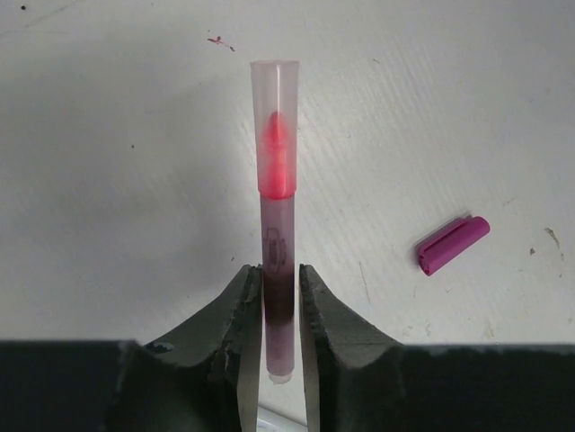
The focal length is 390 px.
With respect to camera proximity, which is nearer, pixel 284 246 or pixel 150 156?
pixel 284 246

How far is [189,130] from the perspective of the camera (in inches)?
6.64

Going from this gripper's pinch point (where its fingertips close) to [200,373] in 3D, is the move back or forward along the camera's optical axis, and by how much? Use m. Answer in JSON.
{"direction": "back", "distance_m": 0.105}

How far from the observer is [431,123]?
19.6cm

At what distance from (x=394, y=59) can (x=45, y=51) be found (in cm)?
15.0

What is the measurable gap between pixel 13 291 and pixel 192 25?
0.14 metres

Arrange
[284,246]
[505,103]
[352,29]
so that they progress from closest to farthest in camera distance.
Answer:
1. [284,246]
2. [352,29]
3. [505,103]

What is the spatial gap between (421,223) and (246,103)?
0.357 feet

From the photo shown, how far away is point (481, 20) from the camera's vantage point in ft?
0.63

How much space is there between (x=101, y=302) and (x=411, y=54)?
184mm

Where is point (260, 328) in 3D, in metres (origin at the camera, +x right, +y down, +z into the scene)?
(-0.008, 0.034, 0.117)

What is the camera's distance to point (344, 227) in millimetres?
195

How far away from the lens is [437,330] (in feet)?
0.72

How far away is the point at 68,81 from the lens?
154 mm

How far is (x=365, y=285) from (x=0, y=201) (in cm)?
16.9

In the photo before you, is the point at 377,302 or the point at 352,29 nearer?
the point at 352,29

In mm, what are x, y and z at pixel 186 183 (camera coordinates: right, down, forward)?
(-45, -14, 172)

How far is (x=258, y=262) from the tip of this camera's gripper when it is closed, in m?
0.04

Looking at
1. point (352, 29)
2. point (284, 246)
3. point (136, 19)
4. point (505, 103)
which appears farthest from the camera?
point (505, 103)

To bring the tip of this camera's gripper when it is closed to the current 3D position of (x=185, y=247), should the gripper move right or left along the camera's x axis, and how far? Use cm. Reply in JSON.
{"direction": "left", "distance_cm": 4.4}

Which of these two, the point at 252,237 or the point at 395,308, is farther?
the point at 395,308

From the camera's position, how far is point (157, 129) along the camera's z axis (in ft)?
0.54

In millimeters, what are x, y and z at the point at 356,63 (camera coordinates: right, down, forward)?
(32, -71, 181)

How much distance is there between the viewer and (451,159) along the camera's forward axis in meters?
0.20

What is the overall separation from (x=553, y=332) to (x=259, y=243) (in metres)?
0.20

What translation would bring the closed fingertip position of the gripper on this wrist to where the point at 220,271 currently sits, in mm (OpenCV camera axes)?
(-29, 6, 34)

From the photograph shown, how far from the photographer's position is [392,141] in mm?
193
